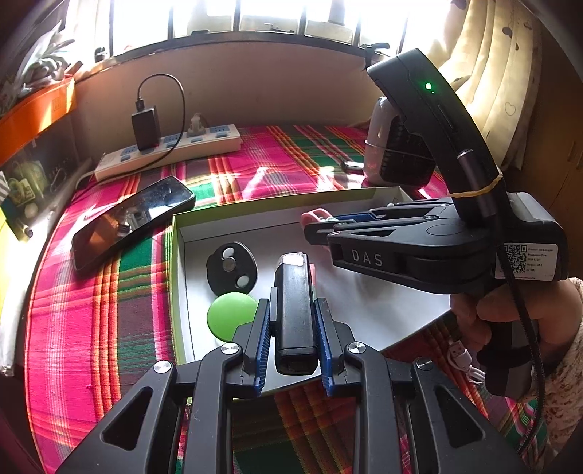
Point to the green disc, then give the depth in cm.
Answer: (230, 316), 12.2 centimeters
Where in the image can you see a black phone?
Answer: (131, 222)
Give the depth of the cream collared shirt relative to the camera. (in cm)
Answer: I can't spot any cream collared shirt.
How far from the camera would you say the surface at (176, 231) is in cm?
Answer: That's 16.8 centimeters.
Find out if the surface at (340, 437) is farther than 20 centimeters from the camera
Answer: Nope.
